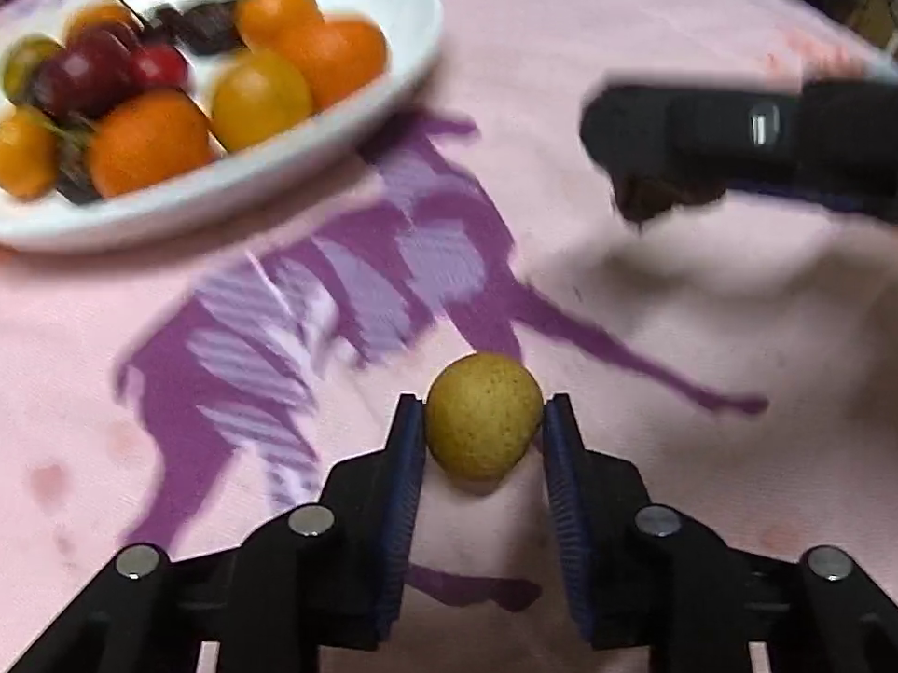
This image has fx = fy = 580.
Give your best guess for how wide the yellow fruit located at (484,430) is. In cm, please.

around 2.6 cm

